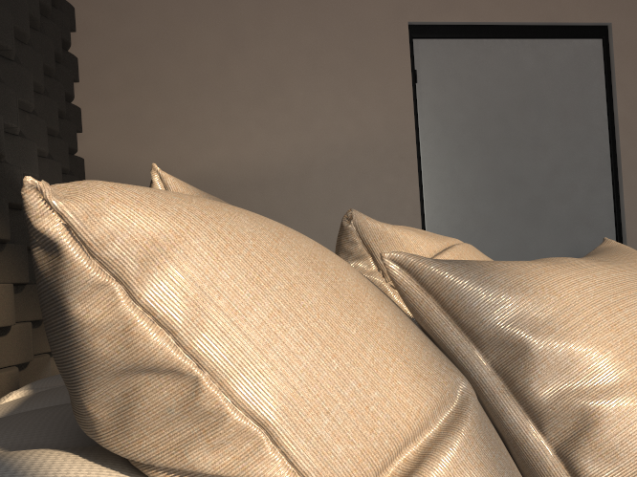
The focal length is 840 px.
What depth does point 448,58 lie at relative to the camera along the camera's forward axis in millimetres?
3871

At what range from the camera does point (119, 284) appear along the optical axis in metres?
0.63

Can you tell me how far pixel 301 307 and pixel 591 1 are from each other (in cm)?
367

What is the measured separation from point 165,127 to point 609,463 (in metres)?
3.15

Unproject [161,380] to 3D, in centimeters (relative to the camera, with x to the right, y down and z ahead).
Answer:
(-12, 11, 66)

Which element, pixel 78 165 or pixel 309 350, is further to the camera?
pixel 78 165

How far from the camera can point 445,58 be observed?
387cm

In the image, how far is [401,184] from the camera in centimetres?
376

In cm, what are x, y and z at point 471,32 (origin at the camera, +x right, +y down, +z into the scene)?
(71, -96, 388)

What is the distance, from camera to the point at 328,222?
3718 mm

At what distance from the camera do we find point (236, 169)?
3.69 m

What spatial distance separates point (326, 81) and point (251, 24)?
40 cm

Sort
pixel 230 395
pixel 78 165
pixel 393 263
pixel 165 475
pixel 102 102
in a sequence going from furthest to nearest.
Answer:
1. pixel 102 102
2. pixel 78 165
3. pixel 393 263
4. pixel 165 475
5. pixel 230 395

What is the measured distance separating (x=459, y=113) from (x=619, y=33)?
88 cm

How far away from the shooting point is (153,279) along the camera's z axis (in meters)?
0.64

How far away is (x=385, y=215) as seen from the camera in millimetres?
3747

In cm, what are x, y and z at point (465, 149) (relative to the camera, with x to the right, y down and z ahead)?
(68, -41, 386)

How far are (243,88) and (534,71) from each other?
4.46ft

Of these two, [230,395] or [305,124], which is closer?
[230,395]

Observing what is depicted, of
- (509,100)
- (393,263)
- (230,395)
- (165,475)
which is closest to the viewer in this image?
(230,395)

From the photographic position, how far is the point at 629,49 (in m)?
3.92

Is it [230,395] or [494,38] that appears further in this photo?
[494,38]

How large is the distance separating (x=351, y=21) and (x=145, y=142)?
1040 mm
